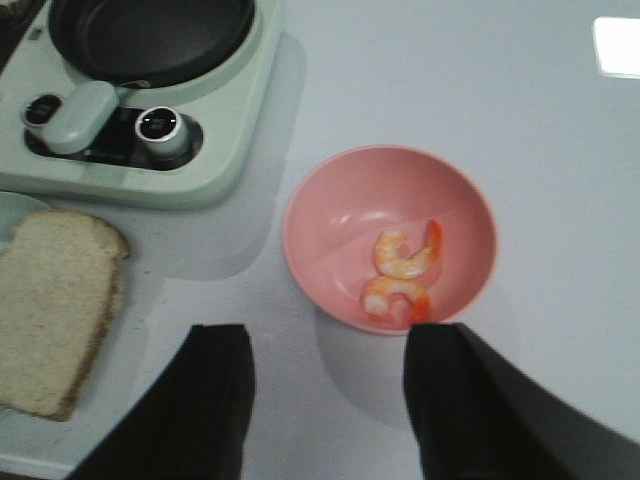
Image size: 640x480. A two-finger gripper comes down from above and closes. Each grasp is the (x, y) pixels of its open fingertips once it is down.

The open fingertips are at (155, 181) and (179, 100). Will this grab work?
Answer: Yes

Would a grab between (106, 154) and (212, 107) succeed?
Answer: No

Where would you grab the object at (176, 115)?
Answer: [[155, 176], [175, 103]]

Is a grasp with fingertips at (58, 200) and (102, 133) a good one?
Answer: No

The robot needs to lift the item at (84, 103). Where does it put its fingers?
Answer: [[42, 161], [120, 170]]

